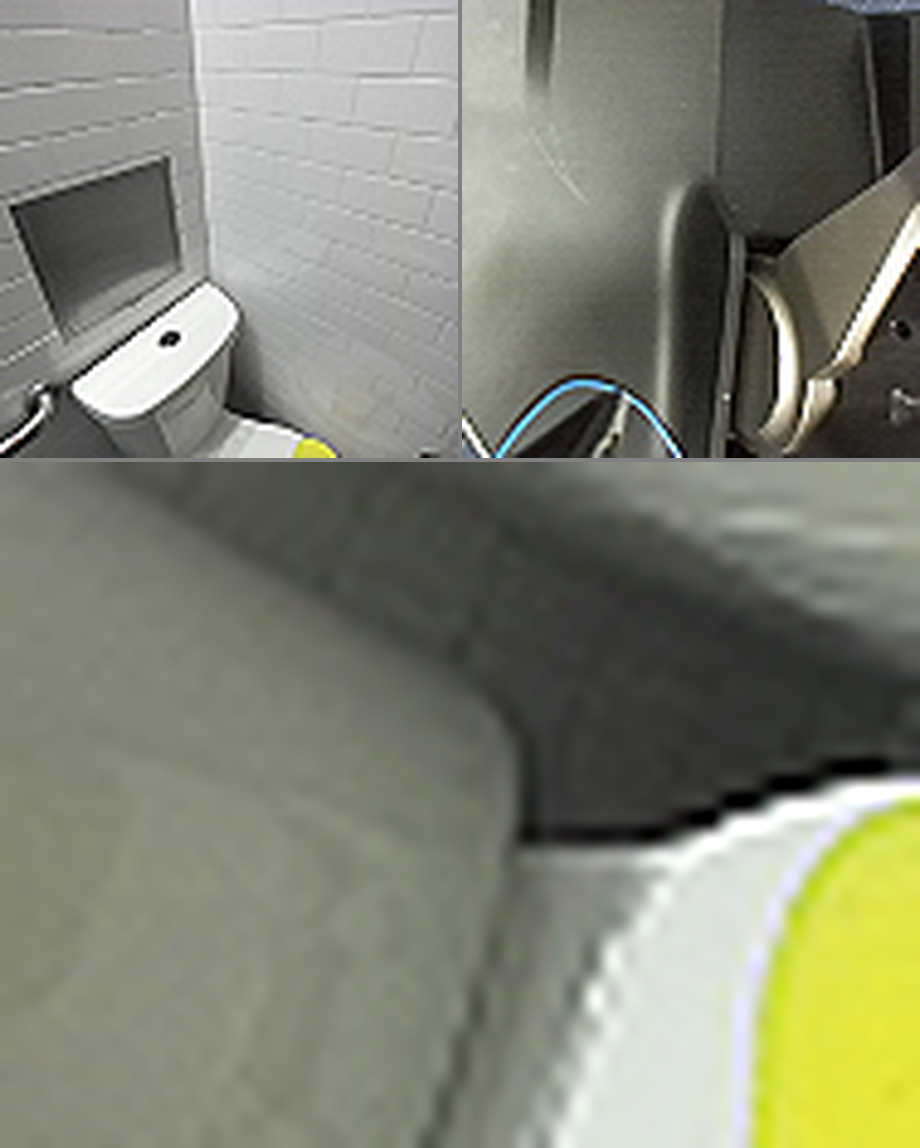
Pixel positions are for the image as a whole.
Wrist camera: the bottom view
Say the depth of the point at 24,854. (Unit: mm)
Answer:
about 519 mm
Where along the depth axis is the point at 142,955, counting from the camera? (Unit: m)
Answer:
about 0.542 m
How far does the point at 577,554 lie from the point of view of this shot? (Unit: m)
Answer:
about 0.760 m
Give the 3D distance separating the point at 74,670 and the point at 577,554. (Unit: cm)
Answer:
about 30.9 cm
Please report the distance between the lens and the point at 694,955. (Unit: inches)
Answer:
about 19.5 in
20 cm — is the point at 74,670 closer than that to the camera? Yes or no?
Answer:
no
